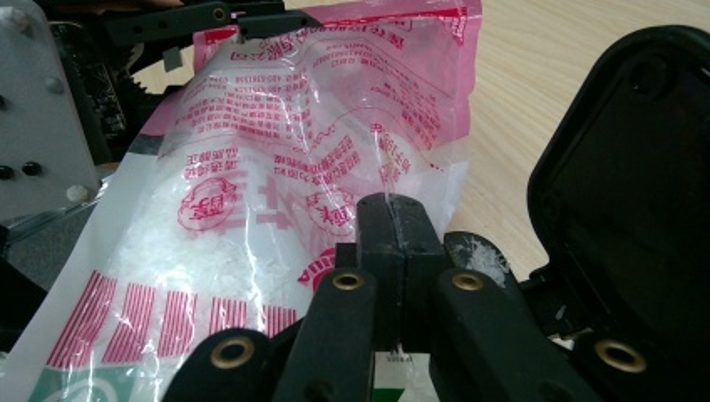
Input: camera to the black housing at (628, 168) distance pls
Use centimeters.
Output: 9.0 centimeters.
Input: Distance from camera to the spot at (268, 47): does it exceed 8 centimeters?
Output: Yes.
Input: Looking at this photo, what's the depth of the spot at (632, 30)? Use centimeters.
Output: 30.1 centimeters.
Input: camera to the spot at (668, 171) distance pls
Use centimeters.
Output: 7.9 centimeters.
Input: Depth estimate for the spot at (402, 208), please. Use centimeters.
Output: 10.6 centimeters.
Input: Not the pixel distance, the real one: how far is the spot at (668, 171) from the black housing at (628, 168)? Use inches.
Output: 0.4 inches.
